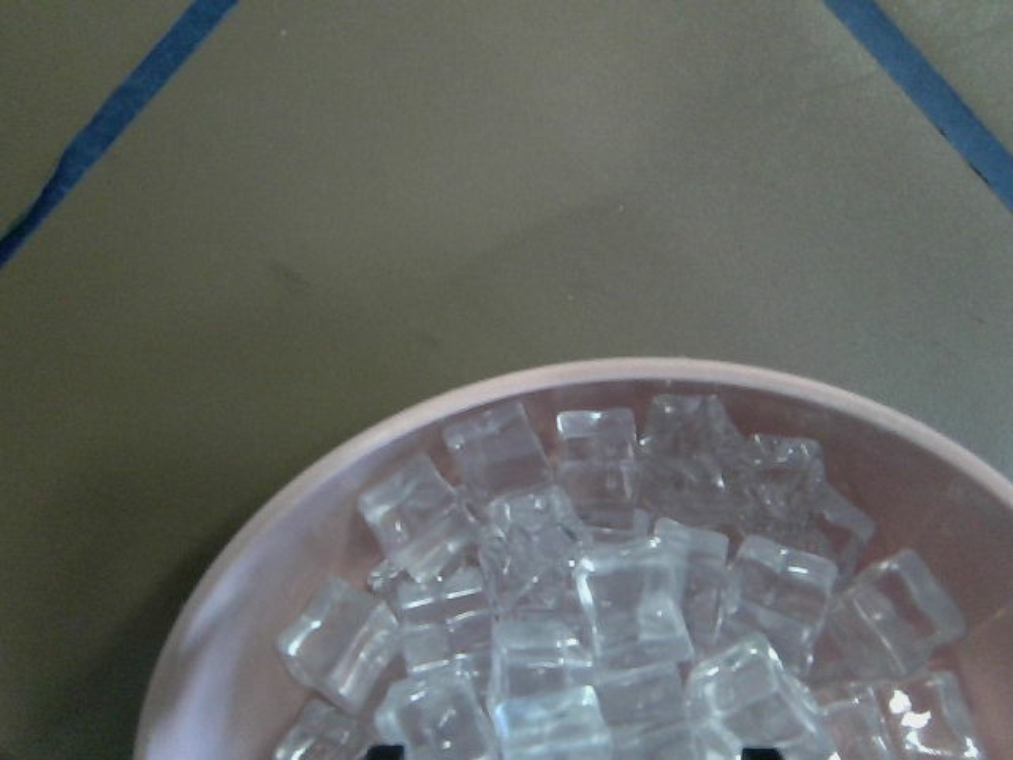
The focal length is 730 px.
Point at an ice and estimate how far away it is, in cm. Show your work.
Pixel: (336, 649)
Edges: (310, 687), (370, 596)
Size in pixels = √((370 - 310)² + (687 - 596)²) = 109 px
True size ≈ 2.8 cm
Depth = focal length × true size / size in pixels = 730 × 2.8 / 109 = 18.8 cm
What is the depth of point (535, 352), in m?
0.226
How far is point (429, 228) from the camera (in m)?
0.222
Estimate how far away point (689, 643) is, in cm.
17.3
